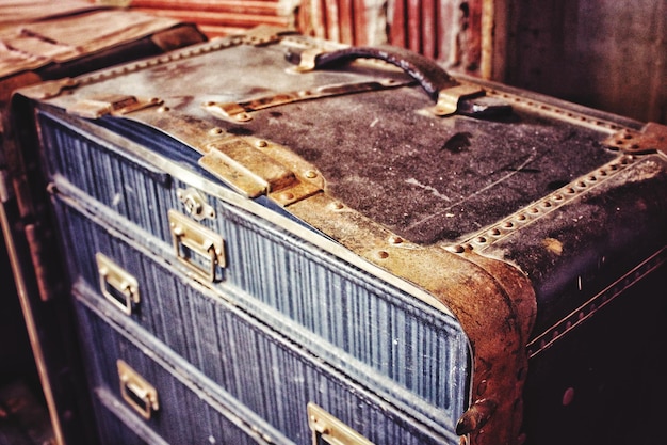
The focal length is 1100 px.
(1) How far off is the metal clasp at (x=110, y=106) from whoever took this picture? No need to be exact. Answer in a sentence.
Solution: The metal clasp at (x=110, y=106) lies at roughly 112 cm from the camera.
(2) How far do you reckon the surface at (x=157, y=152) is from the metal clasp at (x=110, y=106)? No need to be exact. Answer in a sentence.
Solution: The 3D distance between the surface at (x=157, y=152) and the metal clasp at (x=110, y=106) comes to 9 cm.
(3) For the log: distance between the brass latch at (x=262, y=169) and the blue ribbed panel at (x=277, y=282)? No need to be exact. Answer in a sentence.
Solution: Between the brass latch at (x=262, y=169) and the blue ribbed panel at (x=277, y=282), the distance is 10 cm.
(4) The surface at (x=27, y=188) and the blue ribbed panel at (x=277, y=282): which one is nearer to the camera? Answer in a sentence.
Solution: Checking the surface at (x=27, y=188) against the blue ribbed panel at (x=277, y=282), the one with less depth is the blue ribbed panel at (x=277, y=282).
(5) Looking at this photo, what's the depth of the brass latch at (x=262, y=169)? No need to be exact. Answer in a sentence.
Solution: Seen from the camera, the brass latch at (x=262, y=169) lies at a depth of 97 cm.
(6) i need the depth for the surface at (x=213, y=187)
No need to be exact. Answer in a sentence.
Solution: In this image, the depth of the surface at (x=213, y=187) is roughly 100 cm.
(7) What depth would a depth sensor at the camera report for the surface at (x=157, y=152)? No need to be exact. Answer in a sentence.
Solution: The photo places the surface at (x=157, y=152) at a depth of 106 cm.
(8) how far apart the surface at (x=27, y=188) and the surface at (x=213, y=187)
No need to be exact. Answer in a sentence.
Solution: Taking depth into account, the surface at (x=27, y=188) and the surface at (x=213, y=187) are 37 cm apart.
